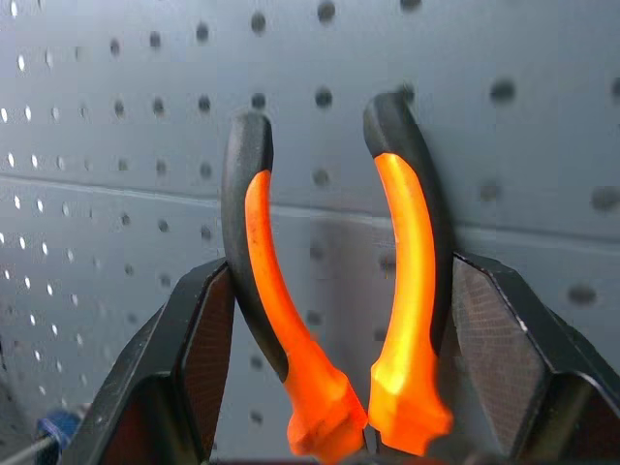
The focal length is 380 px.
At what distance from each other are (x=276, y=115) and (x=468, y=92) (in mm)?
60

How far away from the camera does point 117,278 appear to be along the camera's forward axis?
180mm

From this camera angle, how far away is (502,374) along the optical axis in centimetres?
7.2

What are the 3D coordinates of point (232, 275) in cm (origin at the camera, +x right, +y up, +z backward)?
(-1.8, -1.0, -9.0)

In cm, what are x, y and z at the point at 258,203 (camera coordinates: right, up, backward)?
(-1.1, 0.7, -8.9)

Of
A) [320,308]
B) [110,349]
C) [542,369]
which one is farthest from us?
[110,349]

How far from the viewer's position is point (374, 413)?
0.293ft

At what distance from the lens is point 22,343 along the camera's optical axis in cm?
24.1

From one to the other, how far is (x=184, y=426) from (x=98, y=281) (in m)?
0.149

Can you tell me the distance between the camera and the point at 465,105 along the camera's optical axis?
10.1 centimetres

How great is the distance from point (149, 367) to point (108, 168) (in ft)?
0.455

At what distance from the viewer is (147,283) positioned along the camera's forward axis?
169mm

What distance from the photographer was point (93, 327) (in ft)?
0.644

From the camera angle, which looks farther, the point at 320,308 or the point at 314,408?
the point at 320,308

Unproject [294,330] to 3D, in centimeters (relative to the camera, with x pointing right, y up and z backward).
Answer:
(-0.3, -2.3, -8.8)

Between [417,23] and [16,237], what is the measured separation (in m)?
0.241

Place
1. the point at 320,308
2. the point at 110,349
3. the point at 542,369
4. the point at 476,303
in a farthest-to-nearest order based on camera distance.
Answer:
the point at 110,349
the point at 320,308
the point at 476,303
the point at 542,369

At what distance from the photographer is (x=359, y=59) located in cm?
11.2

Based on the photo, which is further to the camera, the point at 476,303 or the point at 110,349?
the point at 110,349

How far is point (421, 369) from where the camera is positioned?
88 millimetres

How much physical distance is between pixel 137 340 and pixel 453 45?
103mm

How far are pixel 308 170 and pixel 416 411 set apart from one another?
0.252 feet

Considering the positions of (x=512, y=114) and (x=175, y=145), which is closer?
(x=512, y=114)
